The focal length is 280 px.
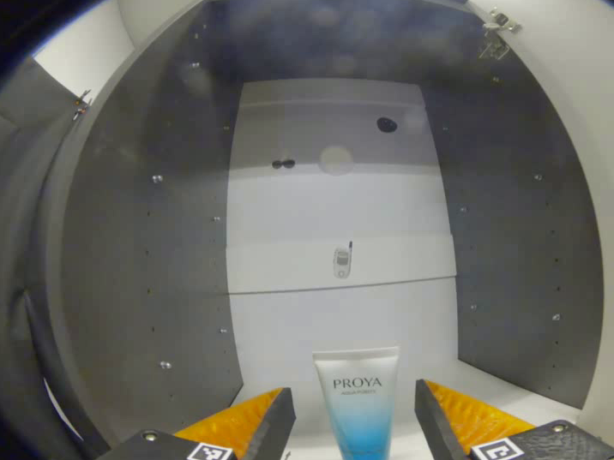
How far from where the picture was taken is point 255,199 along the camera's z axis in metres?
0.462

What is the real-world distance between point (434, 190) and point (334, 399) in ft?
1.445

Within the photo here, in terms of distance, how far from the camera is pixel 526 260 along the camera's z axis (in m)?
0.241

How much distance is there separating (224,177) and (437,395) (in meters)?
0.440

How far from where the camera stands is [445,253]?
0.436m

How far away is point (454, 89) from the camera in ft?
1.187

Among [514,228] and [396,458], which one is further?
[514,228]

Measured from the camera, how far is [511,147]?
25.6 centimetres

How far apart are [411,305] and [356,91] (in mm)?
501

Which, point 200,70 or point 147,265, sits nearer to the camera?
point 147,265

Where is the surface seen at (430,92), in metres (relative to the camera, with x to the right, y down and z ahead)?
(0.232, -0.324, 0.449)

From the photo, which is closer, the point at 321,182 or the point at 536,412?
the point at 536,412

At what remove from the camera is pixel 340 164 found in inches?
18.74

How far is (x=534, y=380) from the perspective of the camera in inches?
7.49

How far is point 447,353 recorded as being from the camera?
0.394 metres

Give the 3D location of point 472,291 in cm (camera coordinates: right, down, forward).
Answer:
(25.6, 10.6, 35.8)

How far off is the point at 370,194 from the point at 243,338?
35.2cm

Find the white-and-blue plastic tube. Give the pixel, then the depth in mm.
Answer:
(359, 413), 138 mm
